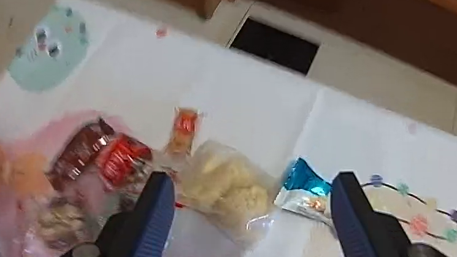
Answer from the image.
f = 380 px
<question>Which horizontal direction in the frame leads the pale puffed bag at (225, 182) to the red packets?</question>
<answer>left</answer>
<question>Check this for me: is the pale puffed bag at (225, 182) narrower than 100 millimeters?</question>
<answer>Yes</answer>
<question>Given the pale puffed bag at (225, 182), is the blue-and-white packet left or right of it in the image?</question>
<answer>right</answer>
